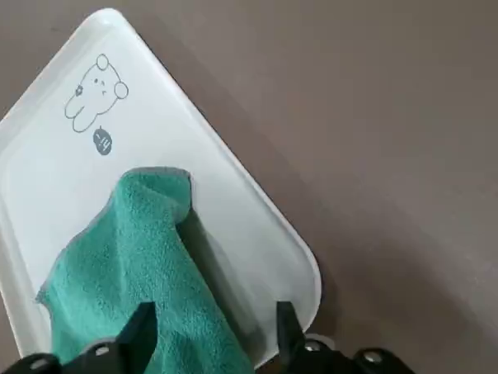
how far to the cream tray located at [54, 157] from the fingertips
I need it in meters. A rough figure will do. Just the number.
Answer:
0.22
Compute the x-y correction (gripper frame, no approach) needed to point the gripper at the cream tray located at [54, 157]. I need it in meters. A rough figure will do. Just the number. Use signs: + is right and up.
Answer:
-0.15, 0.08
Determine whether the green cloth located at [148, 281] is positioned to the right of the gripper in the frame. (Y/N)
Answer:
N
